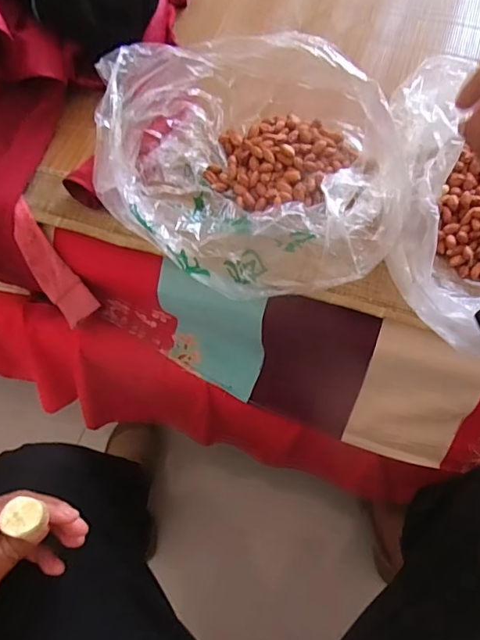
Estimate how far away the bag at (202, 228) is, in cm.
41.5
